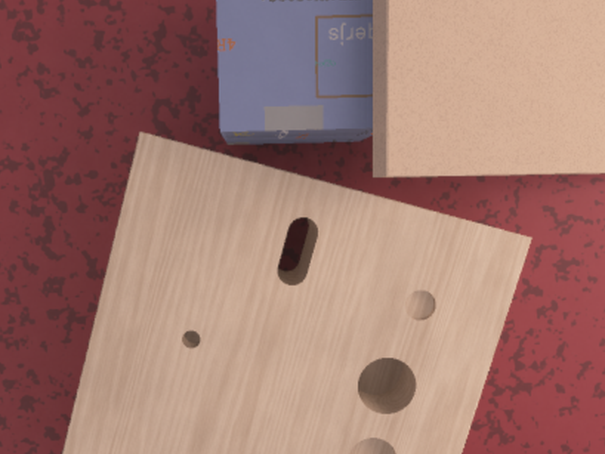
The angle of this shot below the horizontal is 85°.
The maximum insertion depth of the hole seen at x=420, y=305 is 4 mm.
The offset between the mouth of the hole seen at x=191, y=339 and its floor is 11 mm.
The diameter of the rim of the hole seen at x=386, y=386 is 26 mm.
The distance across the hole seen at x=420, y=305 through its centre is 14 mm.
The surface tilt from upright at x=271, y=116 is 90°.
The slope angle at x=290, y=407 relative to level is 0°.
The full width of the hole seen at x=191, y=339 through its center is 8 mm.
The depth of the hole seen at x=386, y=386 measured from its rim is 28 mm.
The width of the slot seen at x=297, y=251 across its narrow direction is 13 mm.
